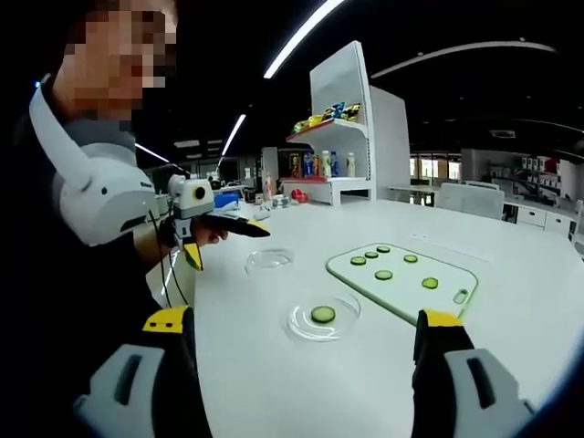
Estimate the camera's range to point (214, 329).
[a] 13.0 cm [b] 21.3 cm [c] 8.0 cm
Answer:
[b]
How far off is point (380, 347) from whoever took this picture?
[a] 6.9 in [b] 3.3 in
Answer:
[a]
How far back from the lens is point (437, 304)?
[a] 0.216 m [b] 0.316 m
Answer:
[a]
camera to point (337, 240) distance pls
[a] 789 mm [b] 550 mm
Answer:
[b]
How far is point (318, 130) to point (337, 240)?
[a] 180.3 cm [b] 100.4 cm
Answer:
[b]
